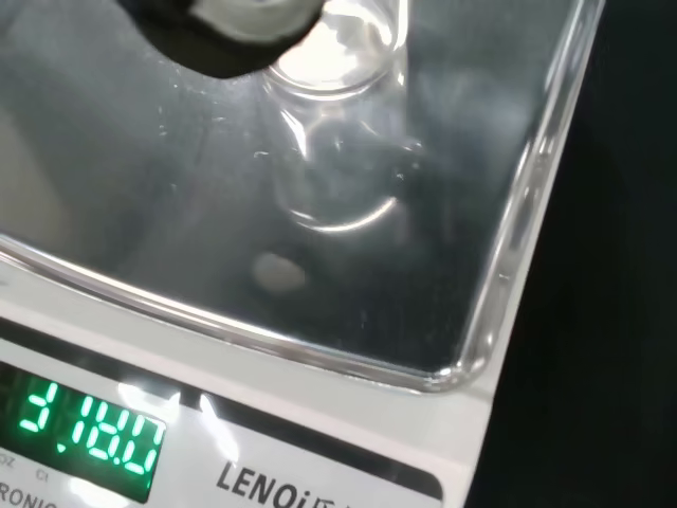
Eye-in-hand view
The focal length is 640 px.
Tell me if the balance at pixel (349,465) is nearer to the camera than 30cm. Return a boolean.
Answer: true
Could you tell me how far apart the surface at (540,478) and the balance at pixel (349,465) really are?
Answer: approximately 7.8cm
I'd like to know the distance between the surface at (390,488) and the surface at (572,394).
Answer: approximately 8.7cm
More than 10cm between the camera and the surface at (123,442)? Return a boolean.
Answer: true
Please identify which of the surface at (332,489) and the surface at (540,478) is nearest the camera.
Answer: the surface at (332,489)
Pick the farther one: the surface at (174,387) or the surface at (572,394).
Answer: the surface at (572,394)
Depth to the surface at (122,493), please.
Answer: approximately 18.4cm
